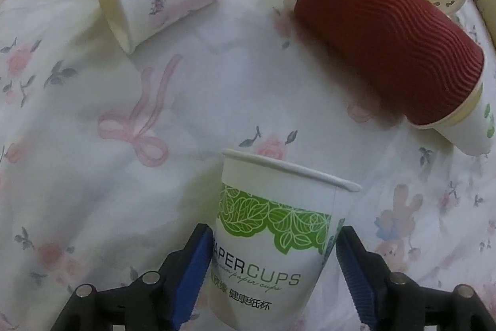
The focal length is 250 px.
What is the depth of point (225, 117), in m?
0.137
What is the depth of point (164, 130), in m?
0.125
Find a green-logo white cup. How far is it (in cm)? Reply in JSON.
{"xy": [282, 215], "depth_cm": 9.0}
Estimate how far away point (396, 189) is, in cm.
17.7
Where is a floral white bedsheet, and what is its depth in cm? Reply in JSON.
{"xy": [88, 166], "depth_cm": 10.7}
